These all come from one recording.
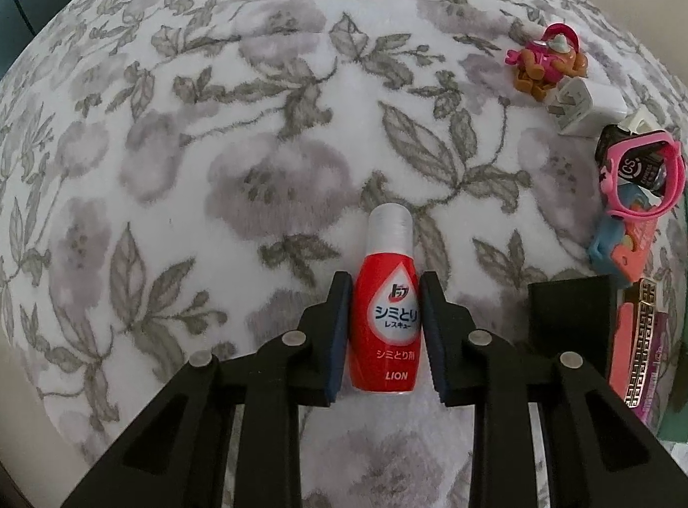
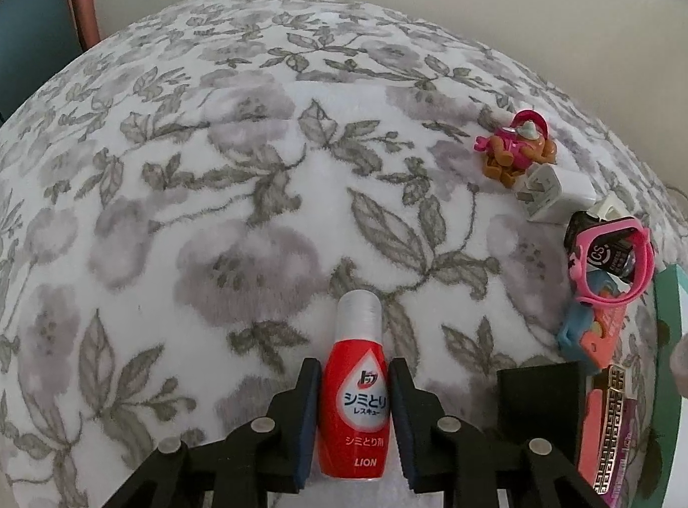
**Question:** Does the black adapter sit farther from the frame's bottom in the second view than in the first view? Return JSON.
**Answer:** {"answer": "no"}

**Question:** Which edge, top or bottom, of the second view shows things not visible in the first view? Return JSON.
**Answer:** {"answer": "top"}

